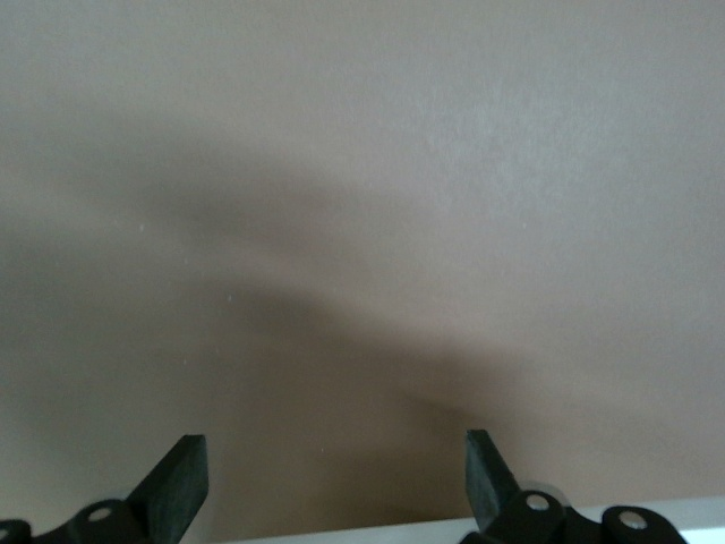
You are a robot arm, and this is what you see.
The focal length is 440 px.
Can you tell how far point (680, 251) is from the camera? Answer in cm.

25.1 cm

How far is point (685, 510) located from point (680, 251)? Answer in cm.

16.5 cm

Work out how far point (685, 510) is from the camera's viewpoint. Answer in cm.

27.5 cm

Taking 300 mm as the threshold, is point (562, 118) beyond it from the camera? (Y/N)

N

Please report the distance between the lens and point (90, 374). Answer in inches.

10.9 in

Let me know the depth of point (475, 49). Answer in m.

0.225 m

